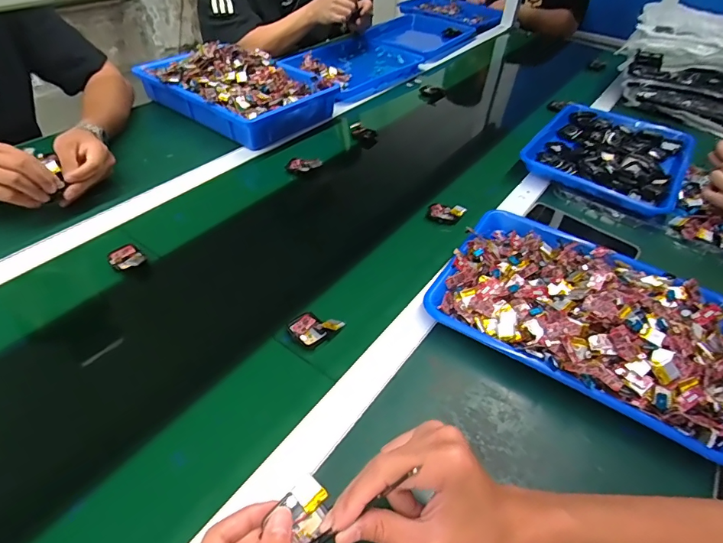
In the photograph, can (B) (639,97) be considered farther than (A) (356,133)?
Yes

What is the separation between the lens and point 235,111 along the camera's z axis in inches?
29.88

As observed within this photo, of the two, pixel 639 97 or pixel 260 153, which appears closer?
pixel 260 153

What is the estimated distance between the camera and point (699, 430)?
403mm

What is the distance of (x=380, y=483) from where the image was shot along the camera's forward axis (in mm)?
274

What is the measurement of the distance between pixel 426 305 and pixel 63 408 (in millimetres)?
797

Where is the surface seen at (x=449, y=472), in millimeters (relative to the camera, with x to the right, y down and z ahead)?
(55, 126, 269)

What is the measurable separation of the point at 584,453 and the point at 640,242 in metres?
0.42

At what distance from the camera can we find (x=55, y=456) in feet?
2.73

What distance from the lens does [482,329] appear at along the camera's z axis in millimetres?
479

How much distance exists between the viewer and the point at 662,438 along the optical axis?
40.1 cm

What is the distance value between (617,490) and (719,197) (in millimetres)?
479

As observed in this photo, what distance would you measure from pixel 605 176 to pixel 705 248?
0.589ft

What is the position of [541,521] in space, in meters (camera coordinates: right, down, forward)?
(0.126, 0.174, 0.300)

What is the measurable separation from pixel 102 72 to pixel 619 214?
0.93 meters

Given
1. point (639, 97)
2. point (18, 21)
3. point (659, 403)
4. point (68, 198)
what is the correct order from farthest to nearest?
1. point (639, 97)
2. point (18, 21)
3. point (68, 198)
4. point (659, 403)

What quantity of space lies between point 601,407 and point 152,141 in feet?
2.70

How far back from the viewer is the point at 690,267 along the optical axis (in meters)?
0.67

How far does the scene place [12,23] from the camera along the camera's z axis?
2.295 feet

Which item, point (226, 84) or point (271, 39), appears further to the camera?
point (271, 39)

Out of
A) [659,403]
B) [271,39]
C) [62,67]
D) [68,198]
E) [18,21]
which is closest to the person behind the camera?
[659,403]

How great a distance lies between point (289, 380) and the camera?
1.473ft

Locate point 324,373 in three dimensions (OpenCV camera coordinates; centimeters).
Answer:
(-3.9, 10.8, 45.6)
